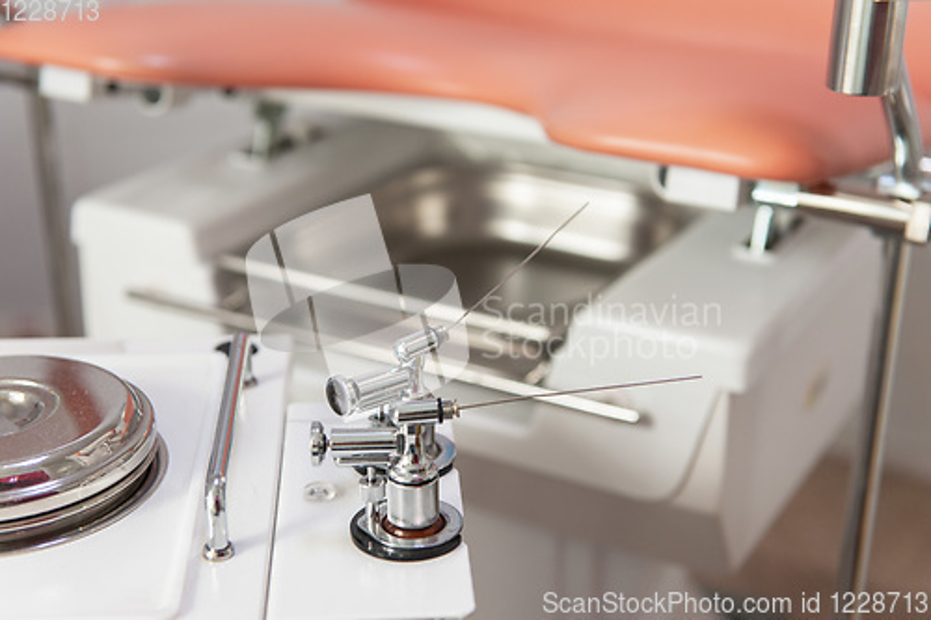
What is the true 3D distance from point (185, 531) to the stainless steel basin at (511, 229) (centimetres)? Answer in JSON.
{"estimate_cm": 79.4}
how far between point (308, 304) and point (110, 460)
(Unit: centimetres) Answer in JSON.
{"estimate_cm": 15.9}
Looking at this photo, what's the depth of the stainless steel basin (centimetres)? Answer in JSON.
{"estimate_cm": 181.7}
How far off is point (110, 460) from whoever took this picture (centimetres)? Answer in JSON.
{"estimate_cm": 107.7}
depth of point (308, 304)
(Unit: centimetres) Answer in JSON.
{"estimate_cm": 114.7}
